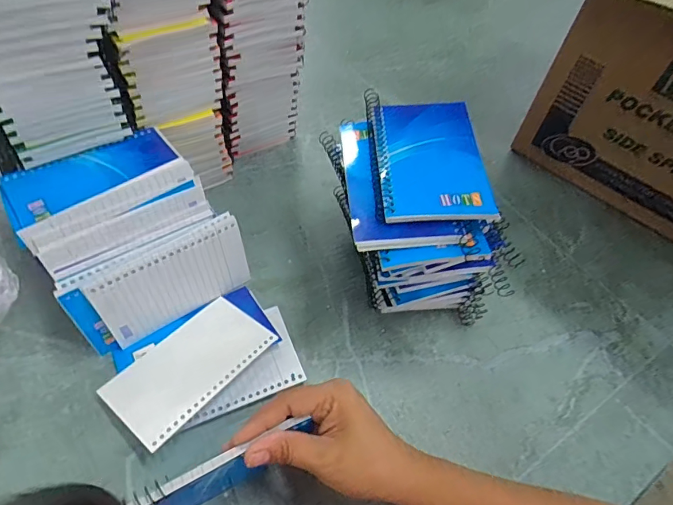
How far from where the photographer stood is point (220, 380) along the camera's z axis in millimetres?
360

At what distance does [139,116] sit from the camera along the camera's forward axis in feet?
1.39

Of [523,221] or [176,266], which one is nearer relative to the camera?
[176,266]

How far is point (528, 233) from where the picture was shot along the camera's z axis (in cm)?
51.1

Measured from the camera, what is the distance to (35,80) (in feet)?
1.08

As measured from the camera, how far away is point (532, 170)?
564 millimetres

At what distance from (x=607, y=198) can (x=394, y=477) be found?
1.405ft

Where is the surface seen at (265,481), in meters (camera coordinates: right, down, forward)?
(-0.054, 0.176, 0.339)

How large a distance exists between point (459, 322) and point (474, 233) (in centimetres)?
13.7

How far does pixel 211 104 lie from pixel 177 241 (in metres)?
0.17

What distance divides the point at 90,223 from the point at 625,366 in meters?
0.48

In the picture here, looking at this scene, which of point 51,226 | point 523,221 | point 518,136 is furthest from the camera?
point 518,136

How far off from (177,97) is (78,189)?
13.2 cm

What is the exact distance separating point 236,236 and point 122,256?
0.09 m

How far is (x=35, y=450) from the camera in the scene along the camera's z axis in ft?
1.10

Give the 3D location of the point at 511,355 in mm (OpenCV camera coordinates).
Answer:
(165, 97, 415)

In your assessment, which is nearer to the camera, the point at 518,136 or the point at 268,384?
the point at 268,384

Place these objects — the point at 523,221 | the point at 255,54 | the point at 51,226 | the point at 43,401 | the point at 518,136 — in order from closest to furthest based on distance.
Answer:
1. the point at 51,226
2. the point at 43,401
3. the point at 255,54
4. the point at 523,221
5. the point at 518,136

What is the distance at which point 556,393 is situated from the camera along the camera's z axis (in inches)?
15.68

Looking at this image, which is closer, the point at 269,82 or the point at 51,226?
the point at 51,226

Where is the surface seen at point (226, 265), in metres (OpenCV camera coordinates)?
(-0.103, 0.013, 0.411)

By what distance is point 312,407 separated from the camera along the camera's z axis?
287 mm

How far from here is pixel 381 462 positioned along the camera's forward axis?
28.6cm
